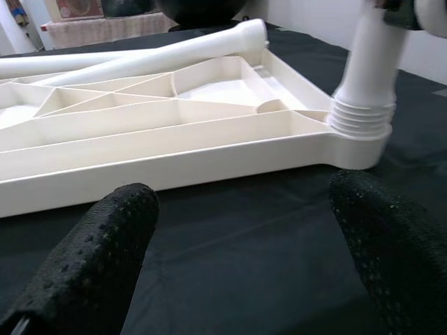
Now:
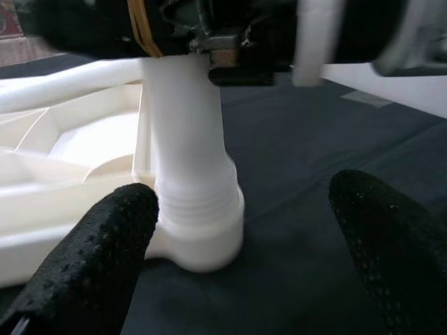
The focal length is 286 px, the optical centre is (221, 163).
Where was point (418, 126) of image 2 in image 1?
out of view
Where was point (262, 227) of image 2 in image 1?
hidden
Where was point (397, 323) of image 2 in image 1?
on the gripper
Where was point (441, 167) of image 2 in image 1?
out of view
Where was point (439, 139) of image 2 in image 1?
out of view
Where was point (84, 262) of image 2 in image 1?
on the gripper
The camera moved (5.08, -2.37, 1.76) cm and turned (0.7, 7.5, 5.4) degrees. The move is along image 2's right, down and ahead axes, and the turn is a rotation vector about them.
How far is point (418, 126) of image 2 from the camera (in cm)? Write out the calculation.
Same point in image 1: out of view, so can't triangulate
Depth ≈ 34.3 cm
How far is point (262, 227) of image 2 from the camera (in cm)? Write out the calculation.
Same point in image 1: hidden, so can't triangulate
Depth ≈ 21.5 cm
